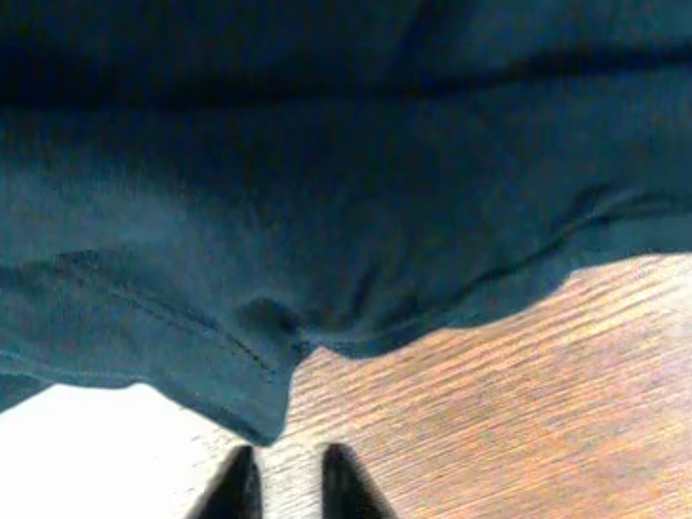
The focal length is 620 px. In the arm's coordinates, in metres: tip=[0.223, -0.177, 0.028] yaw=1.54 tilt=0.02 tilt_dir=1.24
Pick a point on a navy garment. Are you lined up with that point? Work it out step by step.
Navy garment: at (162, 149)
Going straight down, the gripper lands at: (290, 365)
Offset right in the picture ≈ -0.020 m
Offset up in the picture ≈ 0.043 m
Picture right, in the arm's axes = (cos(yaw), sin(yaw)) = (cos(1.54), sin(1.54)) = (0.031, 1.000)
Picture up, in the arm's axes = (-sin(yaw), cos(yaw)) = (-1.000, 0.031)
Move = offset right · picture right + offset up · picture up = -0.020 · (0.031, 1.000) + 0.043 · (-1.000, 0.031) = (-0.044, -0.019) m
Target = tip + move = (0.223, -0.177) + (-0.044, -0.019) = (0.179, -0.196) m
Length of the move = √((-0.044)² + (-0.019)²) = 0.048 m
Lined up (within 0.02 m)? 0.048 ≥ 0.02, so no
